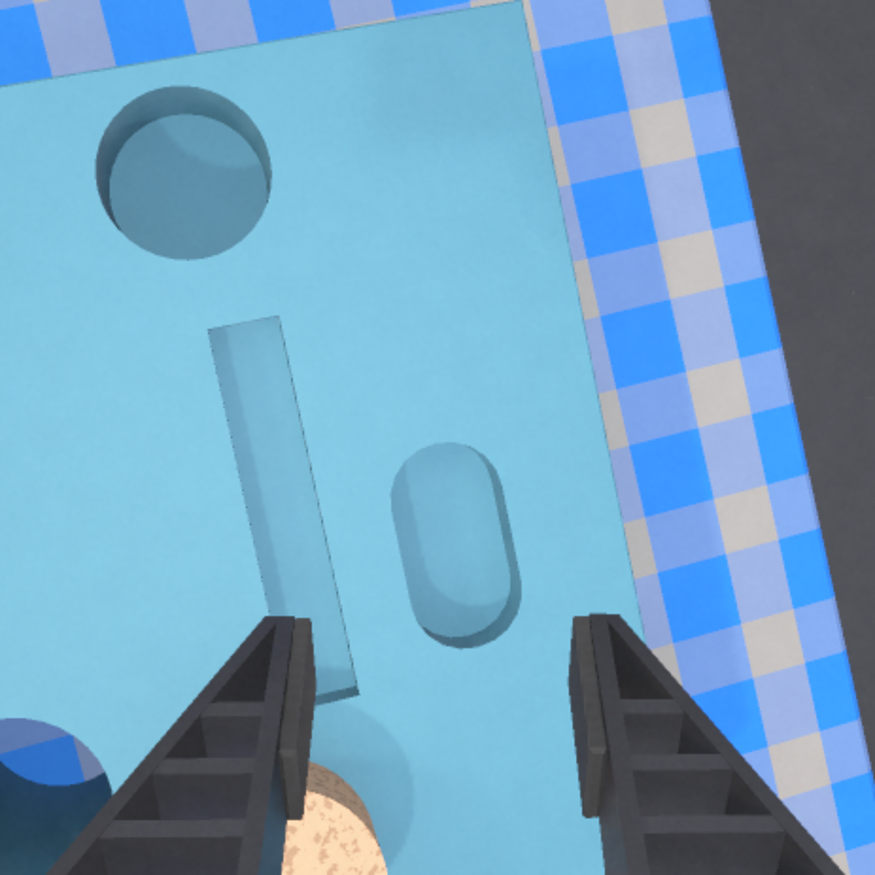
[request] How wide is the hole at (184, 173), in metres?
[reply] 0.034 meters
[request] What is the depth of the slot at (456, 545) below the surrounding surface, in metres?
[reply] 0.011 meters
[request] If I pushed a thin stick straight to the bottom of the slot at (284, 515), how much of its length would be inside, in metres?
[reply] 0.008 meters
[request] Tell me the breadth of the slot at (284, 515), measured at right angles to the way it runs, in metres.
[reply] 0.014 meters
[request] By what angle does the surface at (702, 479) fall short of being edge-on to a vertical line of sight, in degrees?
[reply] 90°
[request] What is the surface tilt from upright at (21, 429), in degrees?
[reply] 90°
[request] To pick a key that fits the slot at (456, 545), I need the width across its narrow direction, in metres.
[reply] 0.024 meters
